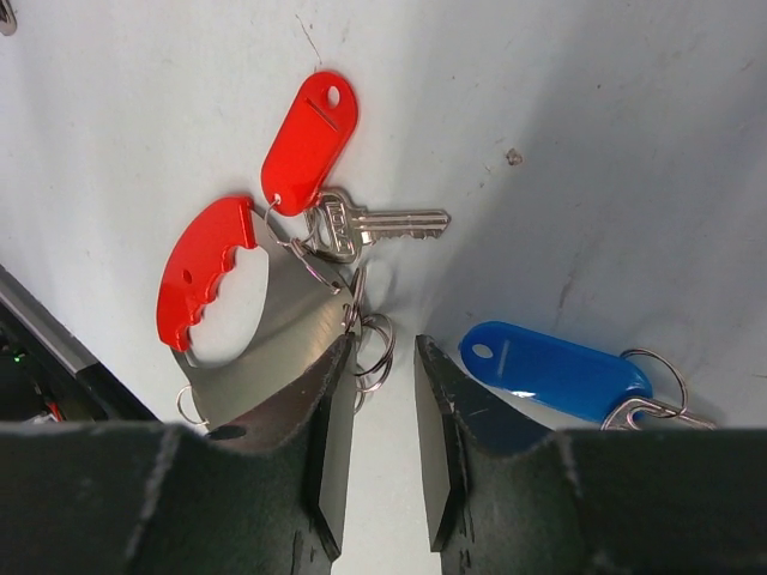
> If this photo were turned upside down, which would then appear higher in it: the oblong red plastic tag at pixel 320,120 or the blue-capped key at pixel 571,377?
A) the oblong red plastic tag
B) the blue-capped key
B
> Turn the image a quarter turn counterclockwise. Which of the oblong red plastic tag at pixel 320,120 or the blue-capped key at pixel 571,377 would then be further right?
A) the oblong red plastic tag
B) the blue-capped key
B
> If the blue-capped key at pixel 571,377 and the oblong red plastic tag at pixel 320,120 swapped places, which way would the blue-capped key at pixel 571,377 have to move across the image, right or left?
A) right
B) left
B
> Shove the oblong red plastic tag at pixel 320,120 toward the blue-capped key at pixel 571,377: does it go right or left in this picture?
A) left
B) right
B
